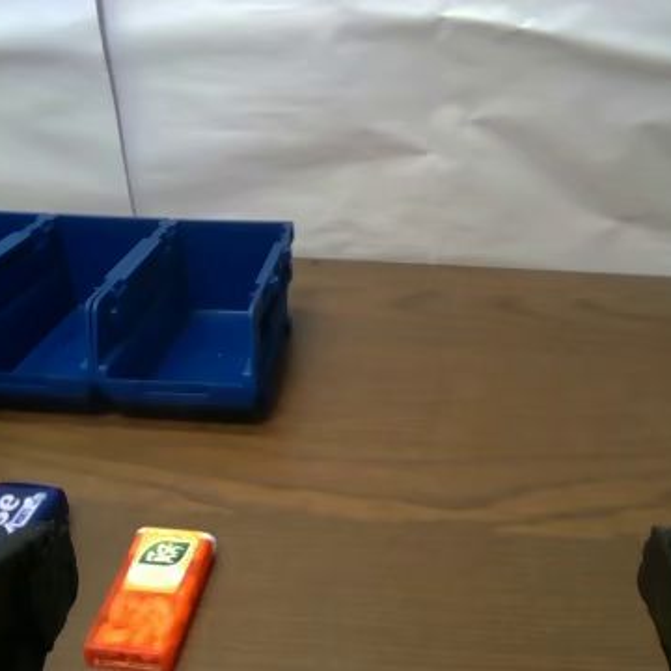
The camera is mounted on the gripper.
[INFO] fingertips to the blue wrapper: 0.261 m.
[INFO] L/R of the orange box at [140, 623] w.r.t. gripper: Left.
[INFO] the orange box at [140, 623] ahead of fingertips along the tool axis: 0.091 m.
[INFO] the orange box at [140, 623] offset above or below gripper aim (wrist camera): Down by 0.148 m.
